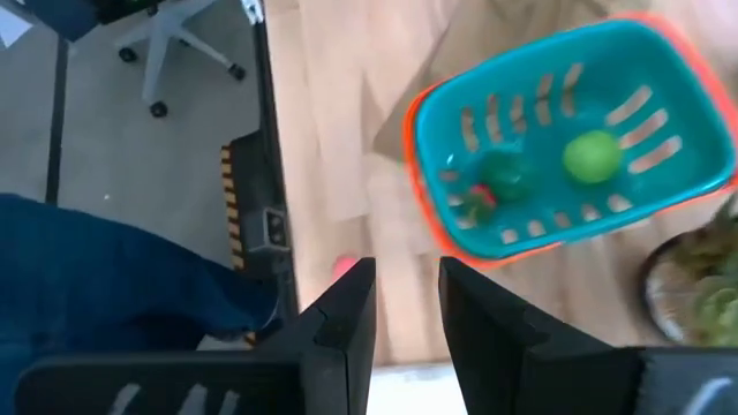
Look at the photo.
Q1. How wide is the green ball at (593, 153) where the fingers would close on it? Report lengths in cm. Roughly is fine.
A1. 5 cm

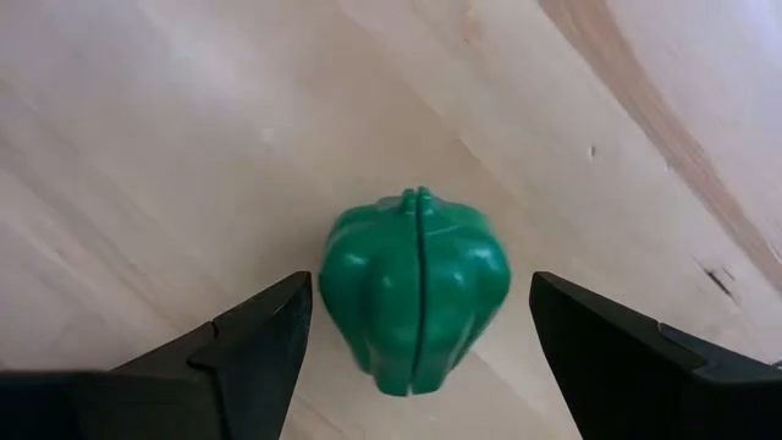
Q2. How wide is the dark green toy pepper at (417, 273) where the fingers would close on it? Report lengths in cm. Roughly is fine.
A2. 5 cm

